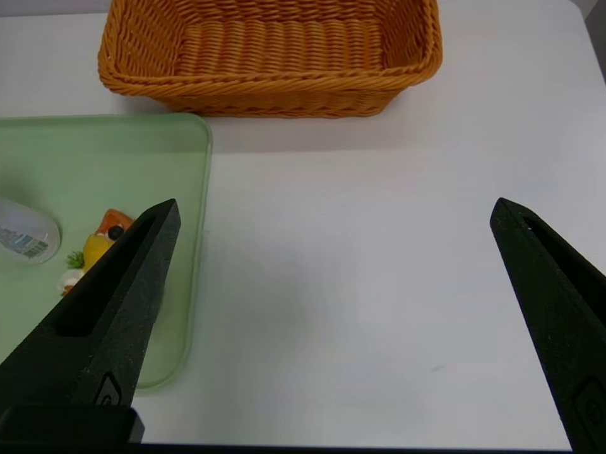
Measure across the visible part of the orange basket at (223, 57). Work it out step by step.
Actual span: about 29.5 cm
Edge pixels: (98, 58), (441, 58)
Apparent span = 441 - 98 = 343 px
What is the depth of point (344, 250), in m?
0.37
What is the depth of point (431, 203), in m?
0.38
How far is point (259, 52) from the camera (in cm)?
45.6
